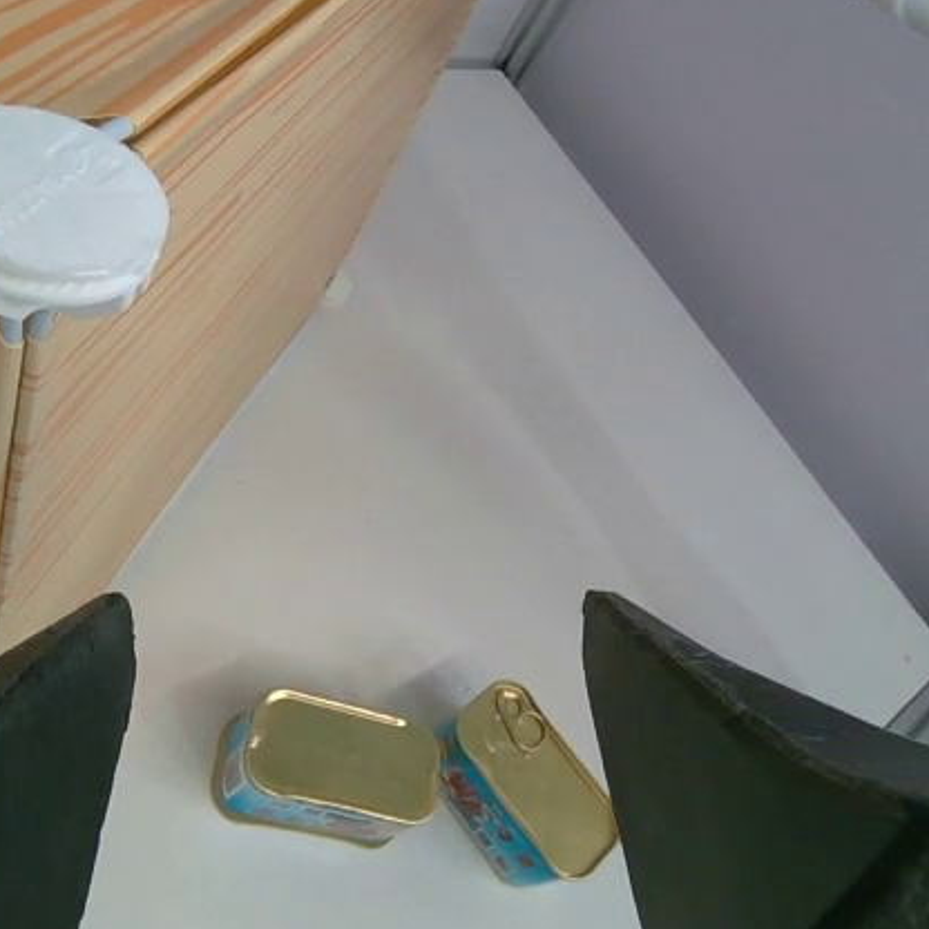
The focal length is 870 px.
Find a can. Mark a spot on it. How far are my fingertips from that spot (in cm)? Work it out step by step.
Where the fingertips would meet: at (355, 619), depth ≈ 14.9 cm
Can: at (528, 800), depth ≈ 43.2 cm
Ahead = object depth - fingertip depth = 43.2 - 14.9 = 28.3 cm
Right of the fingertips ≈ 8.2 cm
Down from the fingertips ≈ 12.6 cm
Straight-line distance = sqrt(ahead^2 + right^2 + down^2) = sqrt(28.3^2 + 8.2^2 + 12.6^2) = 32.0 cm
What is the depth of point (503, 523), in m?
0.59
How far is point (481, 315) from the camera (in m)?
0.69
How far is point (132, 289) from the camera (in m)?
0.13
